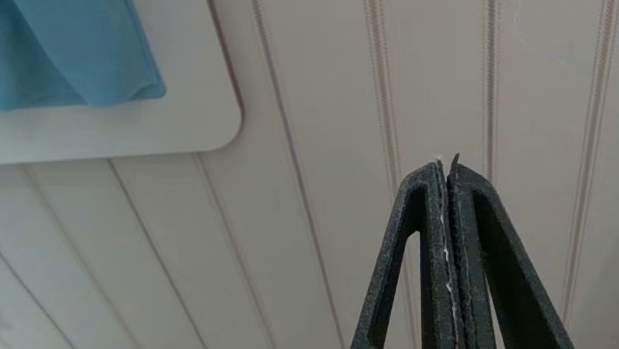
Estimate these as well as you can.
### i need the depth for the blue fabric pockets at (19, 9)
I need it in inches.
It's roughly 25.5 inches from the lens.

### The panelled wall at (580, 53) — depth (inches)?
Somewhere near 23.8 inches.

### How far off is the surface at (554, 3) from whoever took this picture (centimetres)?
I'd estimate 57.8 centimetres.

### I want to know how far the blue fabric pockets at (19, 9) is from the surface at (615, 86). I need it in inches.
25.4 inches or so.

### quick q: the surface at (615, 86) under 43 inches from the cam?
Yes.

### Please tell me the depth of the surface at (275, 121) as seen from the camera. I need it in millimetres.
The camera is 725 millimetres from the surface at (275, 121).

